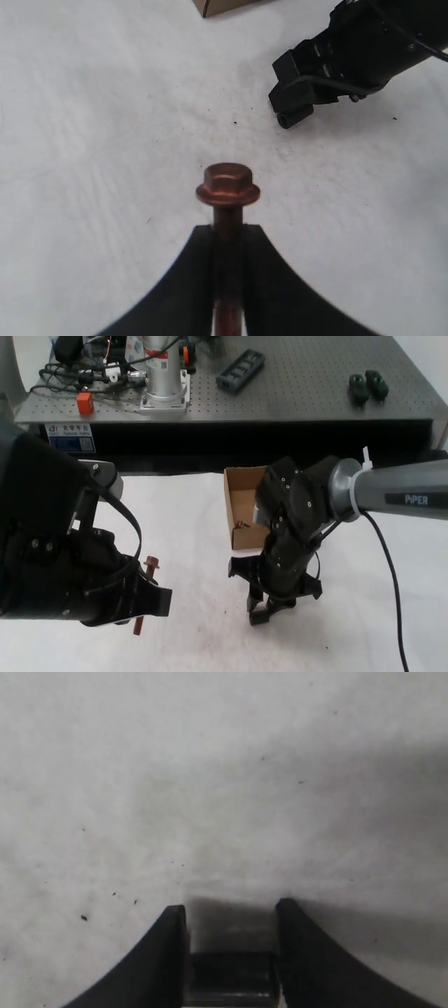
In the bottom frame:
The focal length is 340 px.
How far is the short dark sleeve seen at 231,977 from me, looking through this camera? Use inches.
4.5
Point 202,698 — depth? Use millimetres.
102
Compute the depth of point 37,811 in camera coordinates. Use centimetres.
13.2
